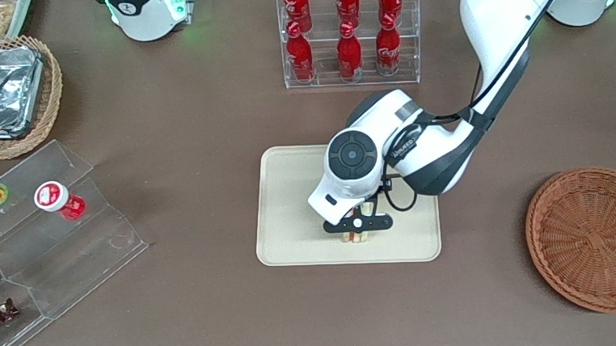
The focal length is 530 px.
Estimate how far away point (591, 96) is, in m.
1.195
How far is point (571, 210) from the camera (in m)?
1.080
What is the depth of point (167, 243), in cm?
110.8
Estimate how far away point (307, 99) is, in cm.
122.8
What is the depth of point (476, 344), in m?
1.005
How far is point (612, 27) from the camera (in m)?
1.256
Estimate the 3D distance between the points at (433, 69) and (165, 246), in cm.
70.9
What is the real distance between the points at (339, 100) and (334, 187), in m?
0.411
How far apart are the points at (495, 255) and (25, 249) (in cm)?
97.5
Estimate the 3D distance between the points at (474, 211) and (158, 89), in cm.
78.1
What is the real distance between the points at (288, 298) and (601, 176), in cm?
67.5
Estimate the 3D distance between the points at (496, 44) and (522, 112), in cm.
51.7
